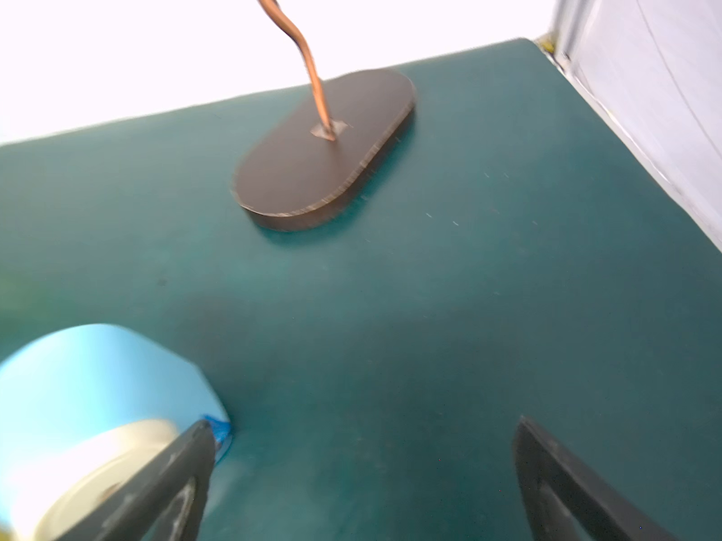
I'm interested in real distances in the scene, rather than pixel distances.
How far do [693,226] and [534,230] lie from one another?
10.1 centimetres

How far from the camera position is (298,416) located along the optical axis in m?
0.181

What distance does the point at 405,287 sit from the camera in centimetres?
21.7

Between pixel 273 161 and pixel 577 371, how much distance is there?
0.283 m

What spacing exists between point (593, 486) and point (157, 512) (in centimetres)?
9.4

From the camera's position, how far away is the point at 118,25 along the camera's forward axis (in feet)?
1.223

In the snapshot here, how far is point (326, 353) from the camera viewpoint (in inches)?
7.84

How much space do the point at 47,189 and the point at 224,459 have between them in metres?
0.407

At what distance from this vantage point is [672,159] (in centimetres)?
26.7

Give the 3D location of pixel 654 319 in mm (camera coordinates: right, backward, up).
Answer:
(173, -180, -27)

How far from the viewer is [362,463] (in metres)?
0.163

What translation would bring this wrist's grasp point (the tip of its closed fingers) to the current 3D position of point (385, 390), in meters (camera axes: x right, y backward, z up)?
(0.015, -0.085, -0.017)

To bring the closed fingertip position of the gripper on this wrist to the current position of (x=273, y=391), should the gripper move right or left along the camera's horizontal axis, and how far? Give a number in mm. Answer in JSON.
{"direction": "left", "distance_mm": 54}

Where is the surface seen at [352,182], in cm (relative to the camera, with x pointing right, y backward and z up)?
(-0.7, -25.9, 7.1)

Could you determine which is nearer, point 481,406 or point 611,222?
point 481,406

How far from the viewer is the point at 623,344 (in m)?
0.176

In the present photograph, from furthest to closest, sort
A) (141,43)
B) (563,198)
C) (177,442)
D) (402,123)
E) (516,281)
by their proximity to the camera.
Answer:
(141,43) → (402,123) → (563,198) → (516,281) → (177,442)

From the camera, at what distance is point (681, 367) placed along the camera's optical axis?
16.6 centimetres

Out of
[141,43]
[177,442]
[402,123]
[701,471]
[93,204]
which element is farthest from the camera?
[141,43]

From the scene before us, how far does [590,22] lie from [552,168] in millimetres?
251

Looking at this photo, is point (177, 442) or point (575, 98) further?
point (575, 98)

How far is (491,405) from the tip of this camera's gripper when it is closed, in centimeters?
10.4

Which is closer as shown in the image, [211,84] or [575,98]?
[575,98]

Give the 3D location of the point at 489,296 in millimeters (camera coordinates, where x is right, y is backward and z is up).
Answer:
(86, -204, -16)

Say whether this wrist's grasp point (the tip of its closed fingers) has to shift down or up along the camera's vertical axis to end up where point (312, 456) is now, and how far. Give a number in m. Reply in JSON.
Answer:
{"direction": "down", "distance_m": 0.046}

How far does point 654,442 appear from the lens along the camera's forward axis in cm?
15.0

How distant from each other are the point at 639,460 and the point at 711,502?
26 millimetres
